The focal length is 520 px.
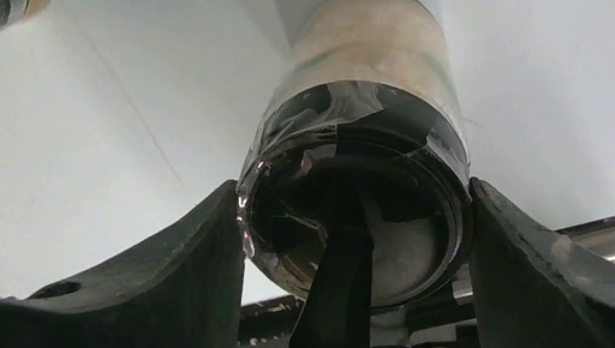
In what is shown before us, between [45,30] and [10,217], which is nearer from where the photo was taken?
[45,30]

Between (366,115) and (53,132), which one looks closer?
(366,115)

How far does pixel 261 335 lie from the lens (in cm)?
34.1

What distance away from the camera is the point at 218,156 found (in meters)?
0.264

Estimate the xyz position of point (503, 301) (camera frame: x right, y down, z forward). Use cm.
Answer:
(4.2, 2.7, 10.8)

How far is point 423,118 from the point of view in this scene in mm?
122

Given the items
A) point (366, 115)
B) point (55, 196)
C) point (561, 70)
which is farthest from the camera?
point (55, 196)

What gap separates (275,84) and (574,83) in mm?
132

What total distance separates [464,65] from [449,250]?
0.380ft

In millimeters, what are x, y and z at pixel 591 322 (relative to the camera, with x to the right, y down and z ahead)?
(37, 20, 66)

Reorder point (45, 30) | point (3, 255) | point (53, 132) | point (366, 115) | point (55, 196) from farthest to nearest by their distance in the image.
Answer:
point (3, 255), point (55, 196), point (53, 132), point (45, 30), point (366, 115)

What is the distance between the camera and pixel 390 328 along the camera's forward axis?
0.315 m

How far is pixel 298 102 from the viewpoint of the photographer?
13.0 cm

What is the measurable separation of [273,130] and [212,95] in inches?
4.87

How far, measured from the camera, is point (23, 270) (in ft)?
1.104

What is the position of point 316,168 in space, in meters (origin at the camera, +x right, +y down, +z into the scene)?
(0.002, -0.001, 0.118)

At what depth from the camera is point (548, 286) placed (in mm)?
81

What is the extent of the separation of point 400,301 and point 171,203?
18.0cm

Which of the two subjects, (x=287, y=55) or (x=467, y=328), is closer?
(x=287, y=55)

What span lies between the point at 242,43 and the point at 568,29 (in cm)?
13.8

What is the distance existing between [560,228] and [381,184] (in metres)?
0.187

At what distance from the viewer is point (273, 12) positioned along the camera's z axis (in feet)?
0.706

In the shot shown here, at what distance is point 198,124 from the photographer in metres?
0.254
